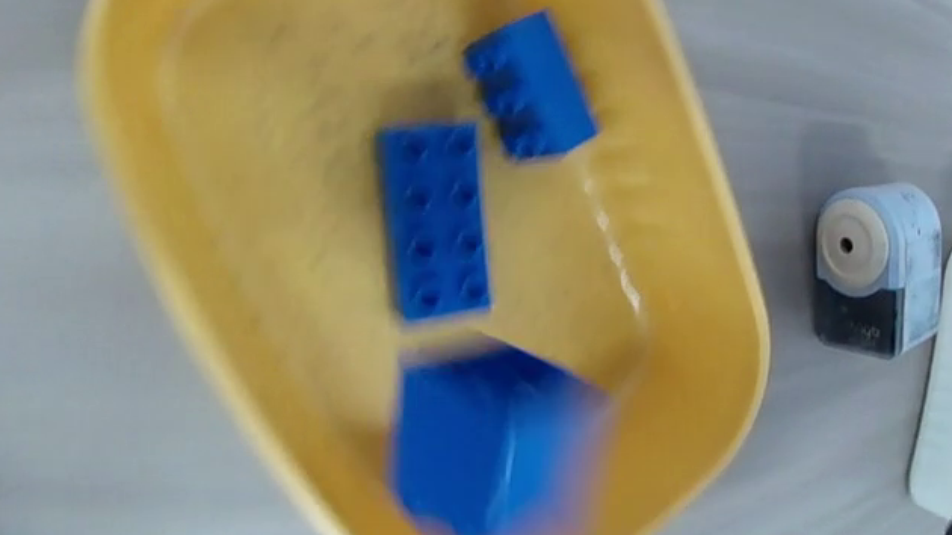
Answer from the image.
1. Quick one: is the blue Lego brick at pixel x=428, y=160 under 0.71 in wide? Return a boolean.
false
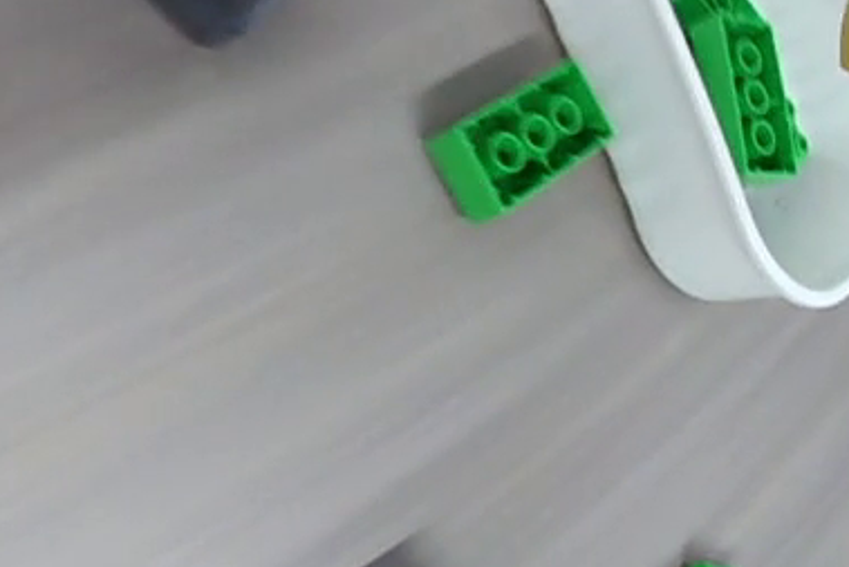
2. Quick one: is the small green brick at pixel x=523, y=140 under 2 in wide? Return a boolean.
true
